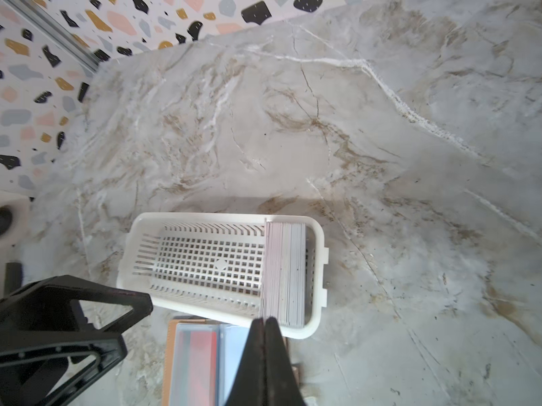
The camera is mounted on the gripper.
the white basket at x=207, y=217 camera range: 0.280m
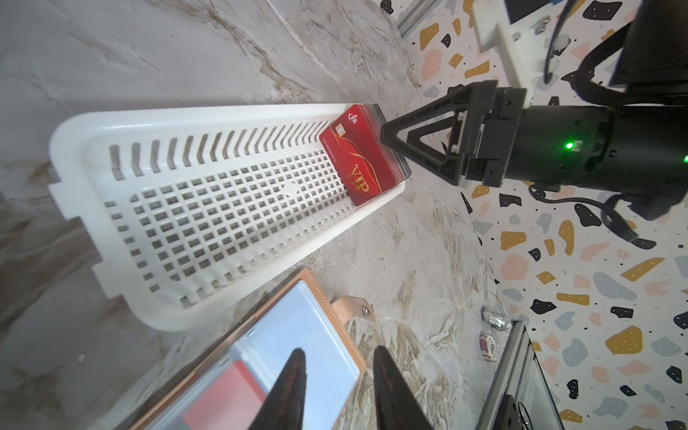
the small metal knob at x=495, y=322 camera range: 0.421m
